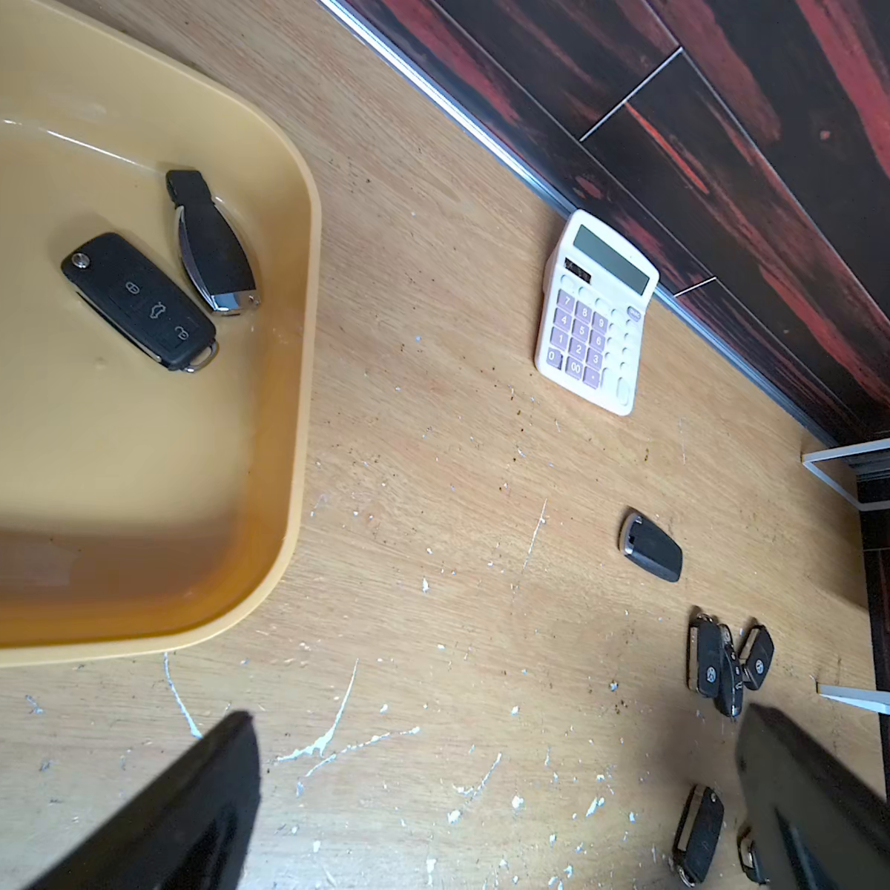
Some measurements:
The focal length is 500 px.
- If you wanted to hide one of these under the other, which would go on top, the chrome-edged car key @ (216, 261) or the white calculator?
- the white calculator
- Comparing the chrome-edged car key @ (216, 261) with the white calculator, is it an error to call the chrome-edged car key @ (216, 261) the smaller one?
- no
- From the camera's view, does putting your hand on the right side of the chrome-edged car key @ (216, 261) and pushing move the chrome-edged car key @ (216, 261) toward the white calculator?
- no
- A laser rangefinder at the camera fires one pulse that strikes both the white calculator and the black key fob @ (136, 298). Does the reflection off the white calculator come back later?
- yes
- Suppose a hand passes sideways just in front of the lens, blocking the white calculator earlier than the black key fob. From which side, left or right, did it enter?
- right
- Would the chrome-edged car key @ (216, 261) need a longer hook than the white calculator to pull it in to the camera?
- no
